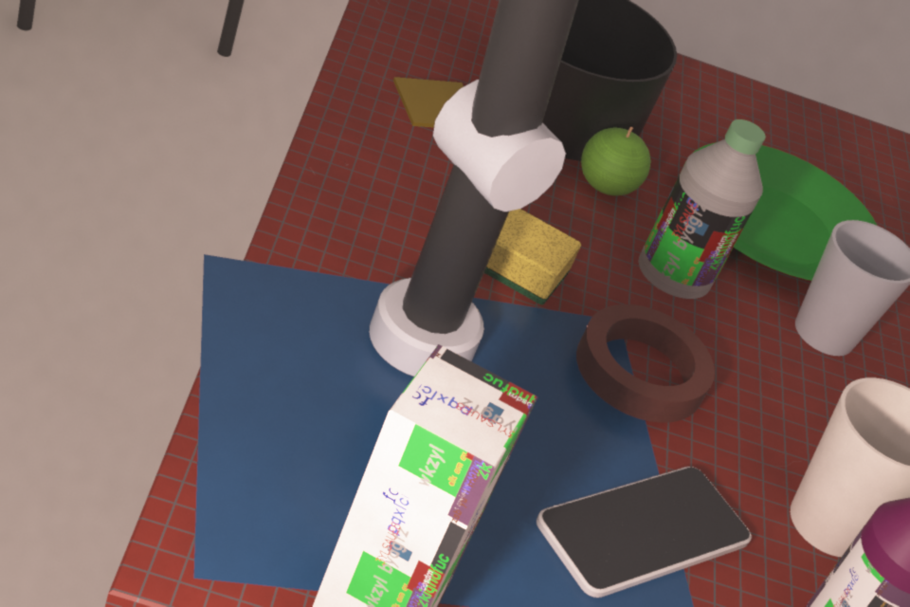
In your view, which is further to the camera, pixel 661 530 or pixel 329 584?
pixel 661 530

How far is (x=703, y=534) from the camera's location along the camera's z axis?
1111mm

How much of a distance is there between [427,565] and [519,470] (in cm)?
23.7

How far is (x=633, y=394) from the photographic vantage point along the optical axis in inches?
46.54

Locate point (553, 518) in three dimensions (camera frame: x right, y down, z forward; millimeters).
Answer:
(69, 151, 1078)

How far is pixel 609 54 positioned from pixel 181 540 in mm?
761

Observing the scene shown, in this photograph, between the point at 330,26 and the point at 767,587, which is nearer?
the point at 767,587

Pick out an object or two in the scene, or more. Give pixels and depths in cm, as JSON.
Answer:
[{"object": "phone", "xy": [642, 530], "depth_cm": 109.5}, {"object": "box", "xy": [426, 486], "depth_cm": 85.4}]

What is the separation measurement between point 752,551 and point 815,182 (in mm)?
507

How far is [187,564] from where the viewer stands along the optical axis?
96.5 centimetres

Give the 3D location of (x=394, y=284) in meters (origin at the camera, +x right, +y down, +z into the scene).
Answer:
(-0.046, -0.015, 1.172)

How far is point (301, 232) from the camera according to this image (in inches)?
48.85

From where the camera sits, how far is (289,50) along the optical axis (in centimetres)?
308.7

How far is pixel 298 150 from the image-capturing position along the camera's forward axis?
1322 mm

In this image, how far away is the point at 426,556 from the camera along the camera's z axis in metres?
0.88

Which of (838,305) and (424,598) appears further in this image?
(838,305)

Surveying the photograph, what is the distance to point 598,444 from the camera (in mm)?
1160

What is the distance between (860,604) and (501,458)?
0.32 meters
